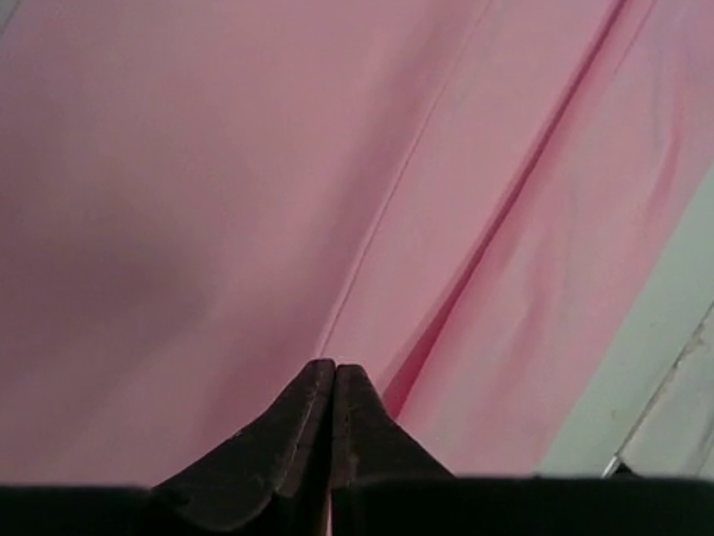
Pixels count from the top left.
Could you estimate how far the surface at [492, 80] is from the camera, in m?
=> Its depth is about 0.211 m.
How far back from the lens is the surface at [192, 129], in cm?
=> I'd estimate 16.2 cm.
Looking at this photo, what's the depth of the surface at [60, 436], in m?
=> Approximately 0.165 m.
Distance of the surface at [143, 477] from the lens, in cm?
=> Close to 18.3 cm.
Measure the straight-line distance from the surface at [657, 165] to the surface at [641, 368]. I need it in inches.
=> It's about 4.2 in.
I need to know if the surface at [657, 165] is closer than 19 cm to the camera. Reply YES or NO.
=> NO
